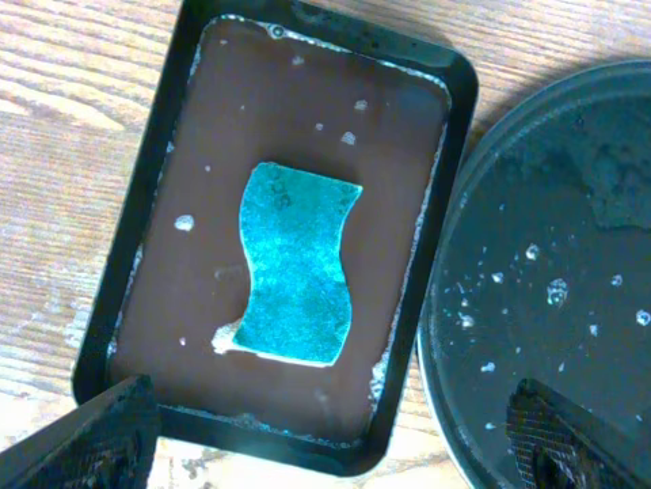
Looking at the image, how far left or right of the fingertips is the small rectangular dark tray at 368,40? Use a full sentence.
The TCP must translate sideways to align with the small rectangular dark tray at 368,40, by 2.1 cm right.
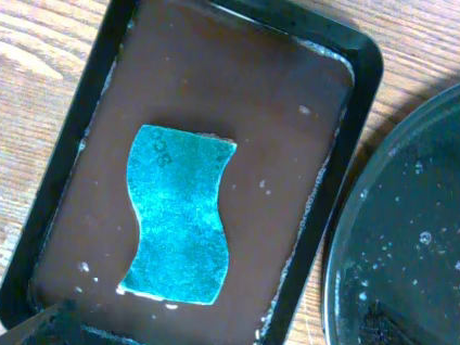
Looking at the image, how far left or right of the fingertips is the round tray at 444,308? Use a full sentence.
The TCP must translate sideways to align with the round tray at 444,308, by 18.1 cm right.
